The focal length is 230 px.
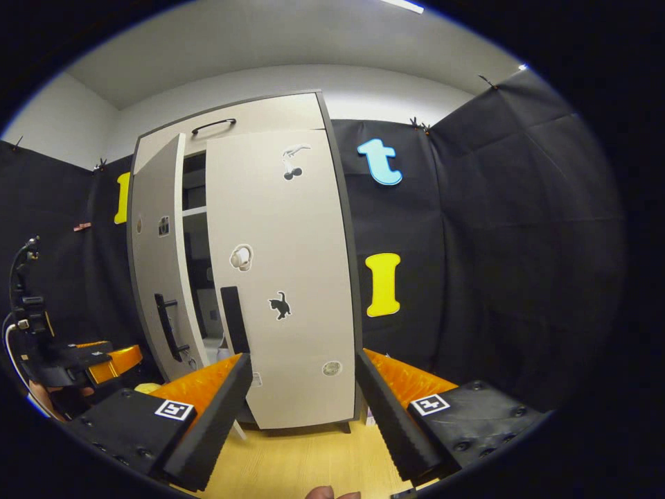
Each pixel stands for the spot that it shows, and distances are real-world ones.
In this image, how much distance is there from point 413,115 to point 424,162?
0.434 m

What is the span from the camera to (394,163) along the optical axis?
41.09 inches

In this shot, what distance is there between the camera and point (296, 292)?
409 millimetres

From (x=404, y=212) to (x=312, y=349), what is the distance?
0.867m

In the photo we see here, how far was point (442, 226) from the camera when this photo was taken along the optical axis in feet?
3.558

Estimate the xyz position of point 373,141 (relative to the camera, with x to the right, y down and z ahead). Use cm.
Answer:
(23.3, -62.4, 101.6)

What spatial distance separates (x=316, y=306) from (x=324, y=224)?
0.180 meters

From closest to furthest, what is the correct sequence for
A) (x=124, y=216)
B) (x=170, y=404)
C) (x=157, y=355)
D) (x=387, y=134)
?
(x=170, y=404), (x=157, y=355), (x=124, y=216), (x=387, y=134)

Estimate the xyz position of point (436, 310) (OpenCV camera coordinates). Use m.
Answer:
(0.577, 0.360, 1.079)

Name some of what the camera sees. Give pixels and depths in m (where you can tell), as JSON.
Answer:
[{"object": "black handle", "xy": [212, 126], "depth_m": 0.401}, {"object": "yellow wooden floor", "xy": [302, 457]}]

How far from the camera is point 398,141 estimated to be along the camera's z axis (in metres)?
1.066

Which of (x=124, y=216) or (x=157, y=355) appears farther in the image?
(x=124, y=216)

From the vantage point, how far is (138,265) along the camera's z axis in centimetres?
35.7

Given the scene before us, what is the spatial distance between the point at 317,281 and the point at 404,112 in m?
1.374

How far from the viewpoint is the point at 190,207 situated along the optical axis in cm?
65.7

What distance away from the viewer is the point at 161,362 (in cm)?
36.5

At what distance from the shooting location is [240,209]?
0.394 m

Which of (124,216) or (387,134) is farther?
(387,134)
